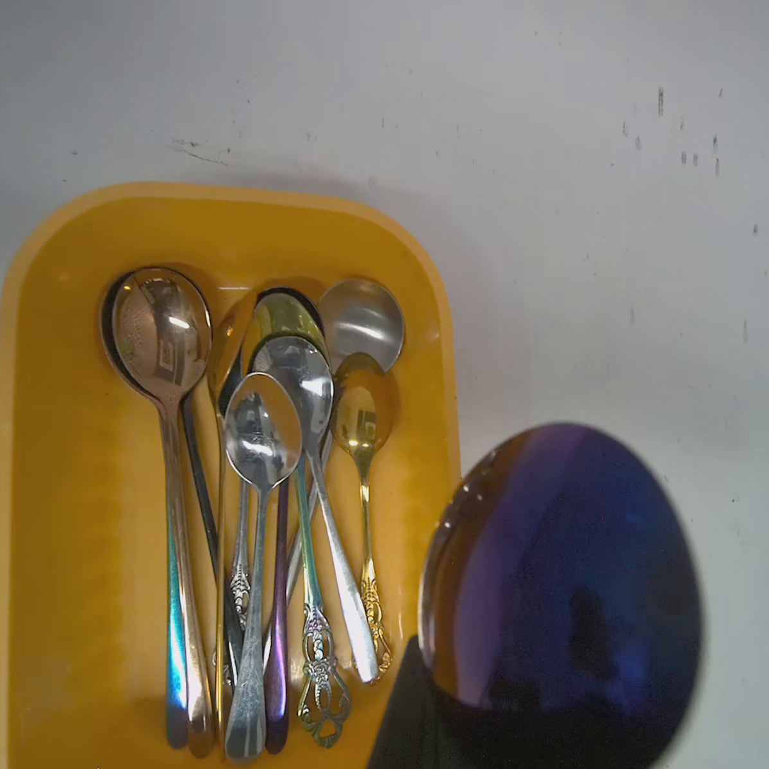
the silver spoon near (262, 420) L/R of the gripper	Left.
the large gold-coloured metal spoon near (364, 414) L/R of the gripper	Left.
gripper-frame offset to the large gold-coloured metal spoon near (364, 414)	Left 1.0 inches, then down 0.9 inches, then forward 5.6 inches.
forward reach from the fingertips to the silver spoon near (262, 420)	4.5 inches.
